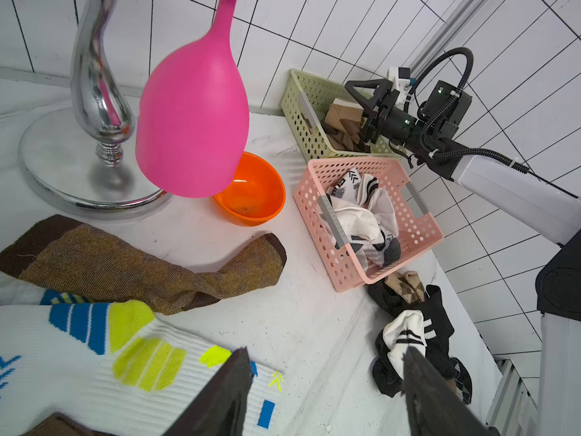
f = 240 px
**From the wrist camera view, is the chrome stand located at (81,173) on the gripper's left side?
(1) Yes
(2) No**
(1)

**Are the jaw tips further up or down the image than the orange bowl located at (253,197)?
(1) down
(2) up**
(1)

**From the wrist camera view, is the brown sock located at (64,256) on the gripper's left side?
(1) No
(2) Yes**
(2)

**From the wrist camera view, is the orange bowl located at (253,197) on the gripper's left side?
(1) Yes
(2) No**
(1)

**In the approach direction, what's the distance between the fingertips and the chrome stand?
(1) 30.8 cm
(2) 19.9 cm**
(2)

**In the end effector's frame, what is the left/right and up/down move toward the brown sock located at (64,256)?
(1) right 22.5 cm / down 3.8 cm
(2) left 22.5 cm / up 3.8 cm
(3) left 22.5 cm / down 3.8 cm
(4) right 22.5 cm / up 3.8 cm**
(3)

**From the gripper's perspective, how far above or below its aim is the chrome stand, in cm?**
up 0.9 cm

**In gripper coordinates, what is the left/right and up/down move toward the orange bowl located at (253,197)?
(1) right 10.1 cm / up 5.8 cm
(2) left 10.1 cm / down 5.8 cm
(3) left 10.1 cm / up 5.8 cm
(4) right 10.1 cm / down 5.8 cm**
(2)

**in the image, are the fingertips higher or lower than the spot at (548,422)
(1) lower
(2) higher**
(2)

